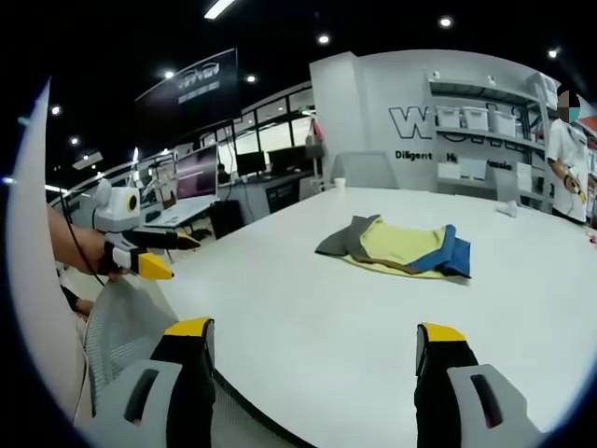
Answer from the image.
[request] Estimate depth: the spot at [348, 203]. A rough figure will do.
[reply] 91 cm.
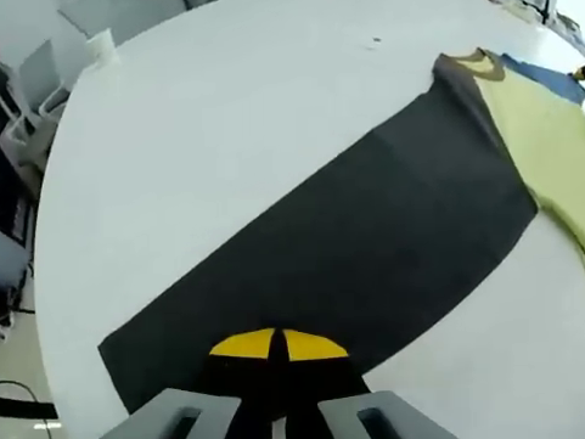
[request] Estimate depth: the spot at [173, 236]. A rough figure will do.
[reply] 16 cm.
